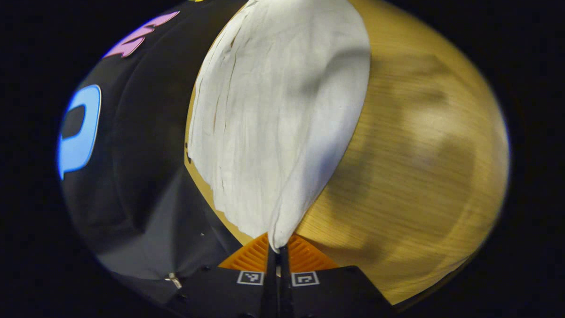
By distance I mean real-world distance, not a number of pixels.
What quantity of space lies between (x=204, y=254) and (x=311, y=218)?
533mm

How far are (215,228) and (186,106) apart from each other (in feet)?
1.737

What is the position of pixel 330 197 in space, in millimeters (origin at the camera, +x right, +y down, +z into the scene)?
(32, 29, 94)

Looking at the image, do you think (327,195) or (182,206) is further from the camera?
(182,206)

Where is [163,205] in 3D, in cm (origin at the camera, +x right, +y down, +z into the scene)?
(-43.6, 18.6, 39.4)

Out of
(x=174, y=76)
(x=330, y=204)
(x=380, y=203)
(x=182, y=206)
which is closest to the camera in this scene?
(x=380, y=203)

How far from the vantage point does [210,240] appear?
0.437 meters

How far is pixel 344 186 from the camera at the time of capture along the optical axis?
0.086m

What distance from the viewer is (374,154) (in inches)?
2.80

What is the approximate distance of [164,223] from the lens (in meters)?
0.368

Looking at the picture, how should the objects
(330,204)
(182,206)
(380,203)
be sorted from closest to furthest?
1. (380,203)
2. (330,204)
3. (182,206)

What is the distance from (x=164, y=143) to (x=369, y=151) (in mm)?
567

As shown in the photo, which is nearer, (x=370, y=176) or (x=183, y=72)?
(x=370, y=176)

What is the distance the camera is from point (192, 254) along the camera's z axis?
0.360 metres

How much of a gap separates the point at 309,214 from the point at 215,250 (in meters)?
0.525

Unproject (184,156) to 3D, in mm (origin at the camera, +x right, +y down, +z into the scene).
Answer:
(-382, -14, 497)

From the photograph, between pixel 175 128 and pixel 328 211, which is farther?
pixel 175 128

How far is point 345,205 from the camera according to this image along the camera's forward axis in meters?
0.085

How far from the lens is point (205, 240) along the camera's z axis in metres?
0.427

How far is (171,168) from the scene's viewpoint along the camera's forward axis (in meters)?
0.451

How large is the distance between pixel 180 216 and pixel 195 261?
0.203m

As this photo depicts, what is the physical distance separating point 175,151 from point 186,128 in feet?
0.340

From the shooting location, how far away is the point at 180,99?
40.7cm
